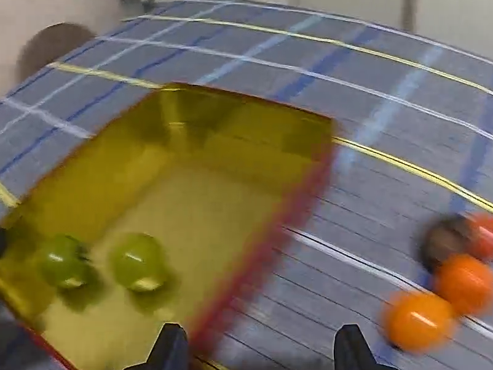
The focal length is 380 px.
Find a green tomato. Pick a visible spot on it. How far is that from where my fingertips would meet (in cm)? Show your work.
Where the fingertips would meet: at (262, 340), depth ≈ 12.9 cm
Green tomato: at (137, 261), depth ≈ 21.9 cm
Forward = object depth - fingertip depth = 21.9 - 12.9 = 9.0 cm
Right of the fingertips ≈ -7.4 cm
Down from the fingertips ≈ -2.1 cm
Total distance = sqrt(forward^2 + right^2 + down^2) = sqrt(9.0^2 + (-7.4)^2 + (-2.1)^2) = 11.8 cm
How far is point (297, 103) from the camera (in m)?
0.37
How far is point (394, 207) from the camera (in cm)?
27.3
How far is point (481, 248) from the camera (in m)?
0.22
